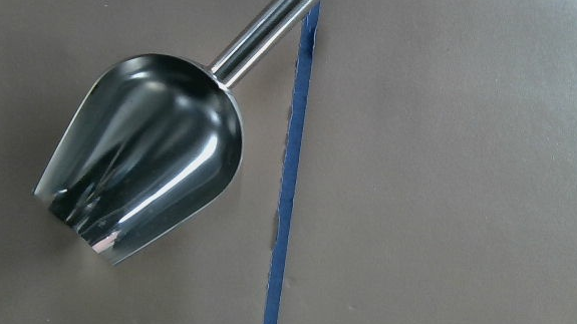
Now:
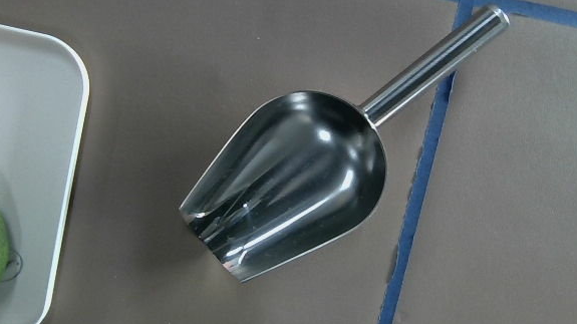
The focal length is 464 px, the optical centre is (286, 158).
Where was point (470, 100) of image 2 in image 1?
[334, 54]
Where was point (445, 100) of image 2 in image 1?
[308, 57]
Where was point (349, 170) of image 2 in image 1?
[213, 134]
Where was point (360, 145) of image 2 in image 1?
[219, 108]
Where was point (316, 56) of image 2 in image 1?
[170, 20]
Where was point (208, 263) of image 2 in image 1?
[81, 250]
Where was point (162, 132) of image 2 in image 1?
[13, 116]
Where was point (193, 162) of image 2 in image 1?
[51, 144]
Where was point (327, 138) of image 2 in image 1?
[185, 103]
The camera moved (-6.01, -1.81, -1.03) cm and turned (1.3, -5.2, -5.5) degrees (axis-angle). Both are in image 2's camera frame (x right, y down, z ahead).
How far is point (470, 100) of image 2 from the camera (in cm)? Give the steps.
Same point in image 1: (334, 54)
Lens distortion: small
Corrected for the turn = (334, 54) rotated by (-1.3, 5.2, 5.5) degrees = (386, 71)
Disparity in x = 386 - 470 = -84 px
Pixels from centre = 386 - 286 = 100 px
Depth = (focal length * move right - pixels from centre * move ahead) / disparity = (464 * (-6.01) - 100 * (-1.03)) / (-84) = (-2788.64 - (-103)) / (-84) = -2685.64 / (-84) = 32.0 cm
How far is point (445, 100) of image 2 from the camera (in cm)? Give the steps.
Same point in image 1: (308, 57)
Lens distortion: small
Corrected for the turn = (308, 57) rotated by (-1.3, 5.2, 5.5) degrees = (359, 72)
Disparity in x = 359 - 445 = -86 px
Pixels from centre = 359 - 286 = 73 px
Depth = (focal length * move right - pixels from centre * move ahead) / disparity = (464 * (-6.01) - 73 * (-1.03)) / (-86) = (-2788.64 - (-75.19)) / (-86) = -2713.45 / (-86) = 31.6 cm
